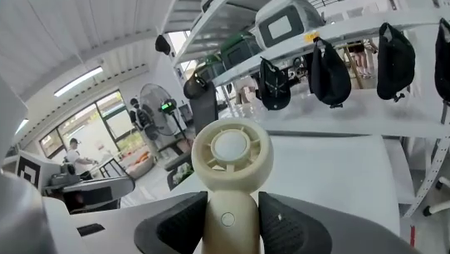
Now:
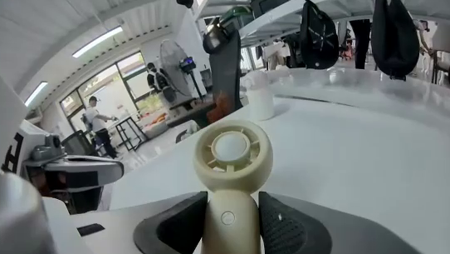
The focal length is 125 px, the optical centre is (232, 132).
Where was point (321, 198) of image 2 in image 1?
hidden
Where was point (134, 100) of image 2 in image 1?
[115, 140]
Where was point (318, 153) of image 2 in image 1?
[276, 176]
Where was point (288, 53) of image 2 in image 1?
[256, 87]
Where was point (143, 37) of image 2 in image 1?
[121, 76]
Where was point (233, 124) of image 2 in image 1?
moved
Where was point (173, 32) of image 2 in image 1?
[149, 70]
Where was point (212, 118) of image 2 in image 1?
hidden
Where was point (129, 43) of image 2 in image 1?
[108, 82]
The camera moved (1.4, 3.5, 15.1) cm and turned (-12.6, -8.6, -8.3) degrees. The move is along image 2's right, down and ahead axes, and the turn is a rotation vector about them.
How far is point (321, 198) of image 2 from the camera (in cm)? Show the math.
Same point in image 1: hidden, so can't triangulate
Depth ≈ 13.0 cm
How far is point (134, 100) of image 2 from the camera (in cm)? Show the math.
Same point in image 1: (115, 140)
Lens distortion: too large to triangulate
Depth ≈ 342.5 cm
